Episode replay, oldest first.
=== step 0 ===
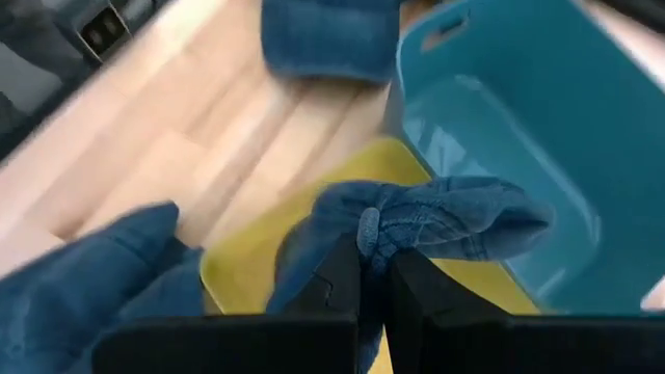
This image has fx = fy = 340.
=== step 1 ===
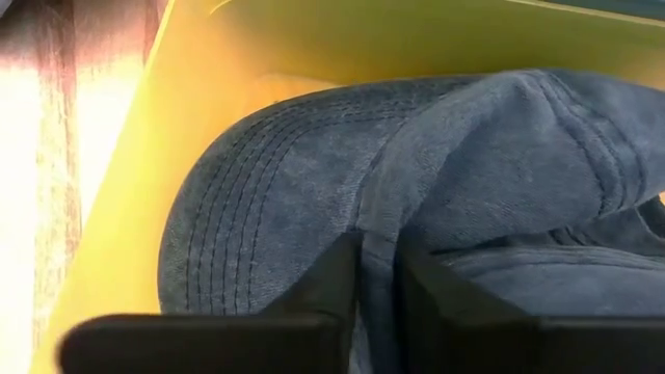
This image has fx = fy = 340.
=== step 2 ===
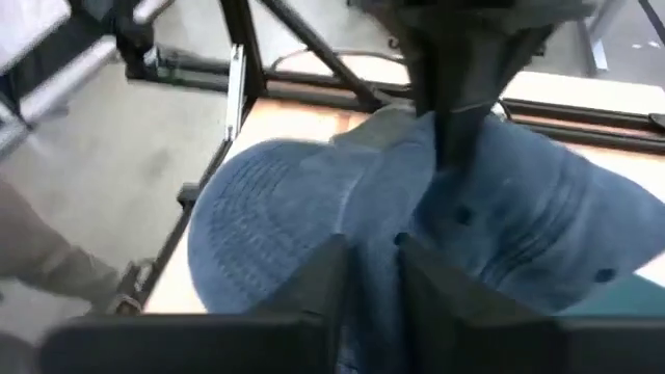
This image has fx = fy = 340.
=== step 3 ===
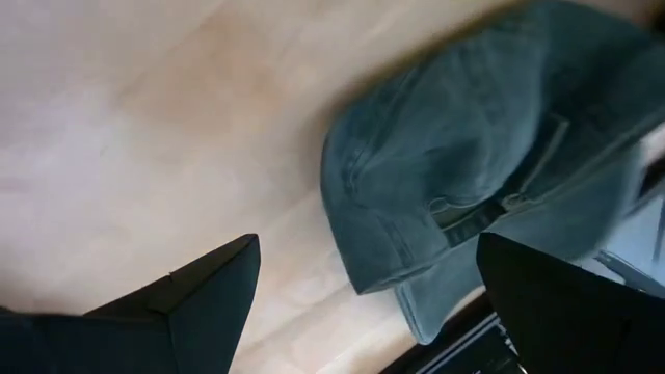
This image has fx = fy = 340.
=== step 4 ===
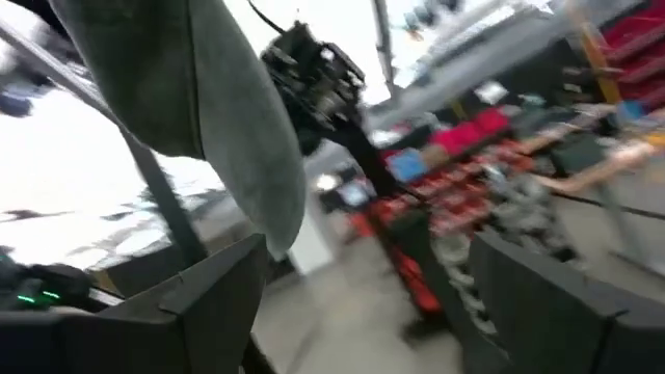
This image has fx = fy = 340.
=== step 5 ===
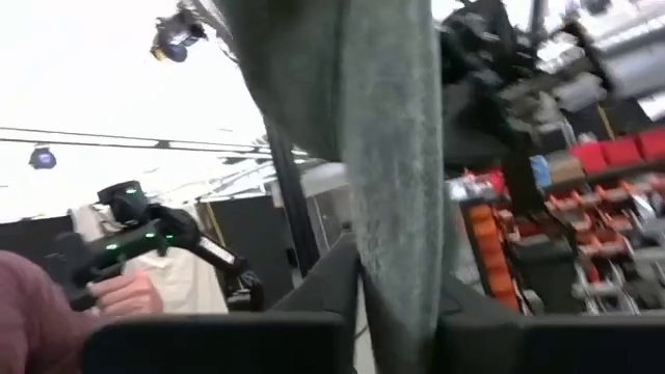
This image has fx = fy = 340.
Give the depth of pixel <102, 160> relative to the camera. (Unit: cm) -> Close to 250.7 cm.
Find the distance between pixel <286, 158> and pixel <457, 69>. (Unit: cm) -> Straight line: 40.5 cm.
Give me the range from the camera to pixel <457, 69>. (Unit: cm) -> Its depth is about 26.3 cm.
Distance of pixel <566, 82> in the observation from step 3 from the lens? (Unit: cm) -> Estimated at 18.1 cm.
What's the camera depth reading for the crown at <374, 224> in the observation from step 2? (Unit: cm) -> That's 10.0 cm.
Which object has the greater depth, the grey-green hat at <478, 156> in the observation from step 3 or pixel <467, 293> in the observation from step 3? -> The more distant is pixel <467, 293> in the observation from step 3.
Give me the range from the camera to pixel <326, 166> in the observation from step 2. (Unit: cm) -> The camera is 13.0 cm from pixel <326, 166> in the observation from step 2.
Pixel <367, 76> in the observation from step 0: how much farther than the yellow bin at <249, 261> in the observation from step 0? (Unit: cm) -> Depth difference is 8.6 cm.
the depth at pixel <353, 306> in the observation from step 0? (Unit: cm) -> Depth: 6.1 cm.
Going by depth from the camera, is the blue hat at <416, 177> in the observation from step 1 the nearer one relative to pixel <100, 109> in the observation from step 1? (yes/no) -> Yes.
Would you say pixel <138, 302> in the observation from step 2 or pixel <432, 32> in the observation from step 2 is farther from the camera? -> It's pixel <138, 302> in the observation from step 2.
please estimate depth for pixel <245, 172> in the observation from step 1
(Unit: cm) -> Depth: 11.1 cm.
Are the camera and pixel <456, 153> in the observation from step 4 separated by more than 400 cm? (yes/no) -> No.
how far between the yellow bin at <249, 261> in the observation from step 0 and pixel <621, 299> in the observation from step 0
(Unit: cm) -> Estimated: 30.2 cm.
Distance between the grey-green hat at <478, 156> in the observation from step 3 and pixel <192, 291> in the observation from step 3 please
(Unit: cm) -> It's about 15.1 cm.
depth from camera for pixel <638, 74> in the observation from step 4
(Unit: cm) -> Looks like 491.0 cm.
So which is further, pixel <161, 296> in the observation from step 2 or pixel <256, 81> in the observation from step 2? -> The more distant is pixel <256, 81> in the observation from step 2.
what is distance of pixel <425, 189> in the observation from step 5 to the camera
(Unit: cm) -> Looks like 7.0 cm.
